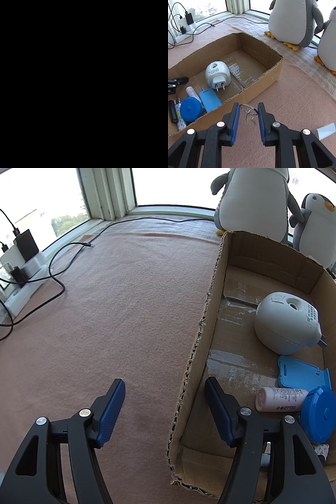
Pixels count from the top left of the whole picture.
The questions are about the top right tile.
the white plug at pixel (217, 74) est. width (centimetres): 5.1
